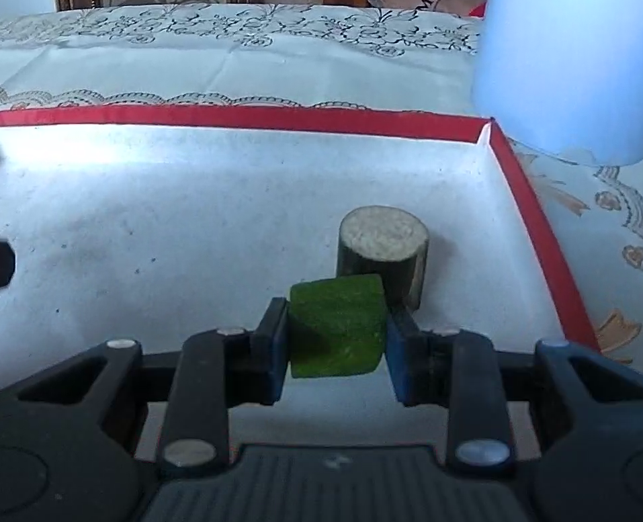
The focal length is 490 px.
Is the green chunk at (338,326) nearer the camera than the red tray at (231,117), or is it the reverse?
The green chunk sits closer.
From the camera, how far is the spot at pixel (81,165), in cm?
About 27.5 centimetres from the camera.
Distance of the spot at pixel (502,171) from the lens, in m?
Close to 0.240 metres.
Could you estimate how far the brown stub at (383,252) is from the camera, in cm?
Around 15.9 centimetres.
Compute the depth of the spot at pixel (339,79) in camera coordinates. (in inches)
Somewhere near 14.7 inches.
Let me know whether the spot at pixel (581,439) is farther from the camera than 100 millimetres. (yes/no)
no
